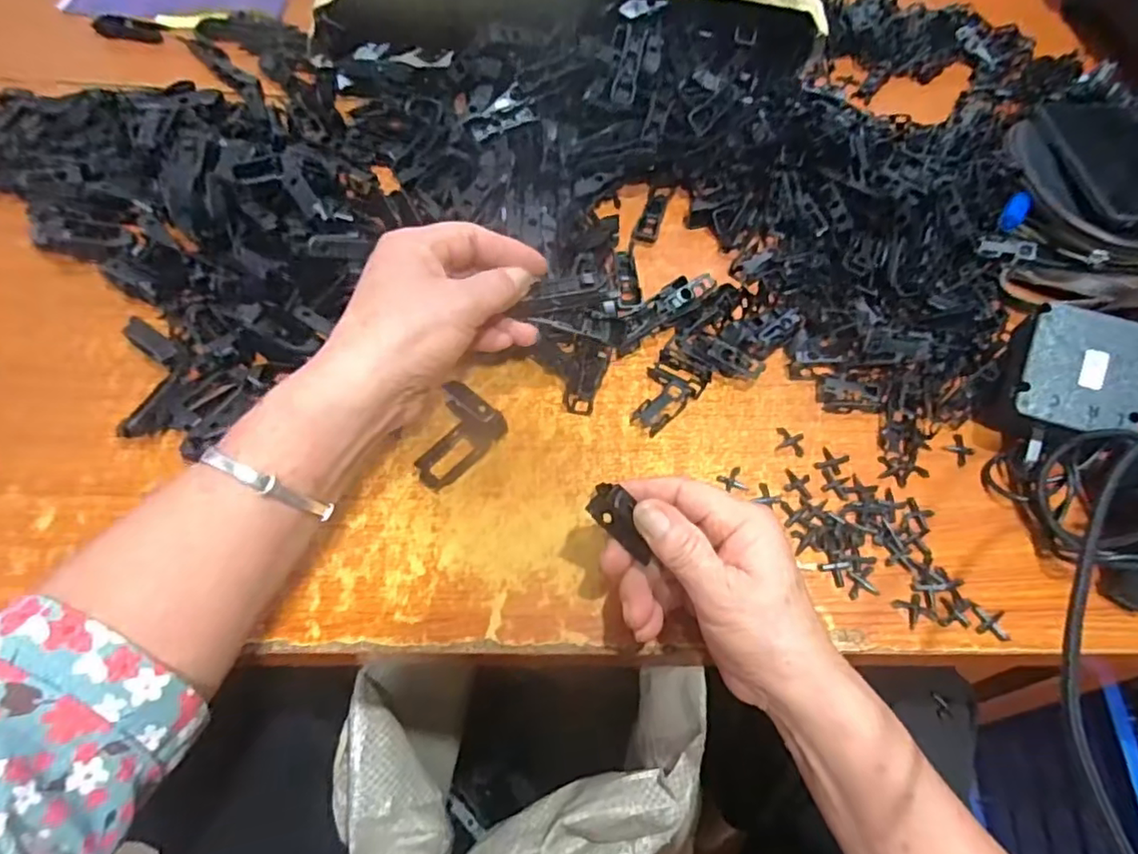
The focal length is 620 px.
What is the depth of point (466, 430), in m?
0.38
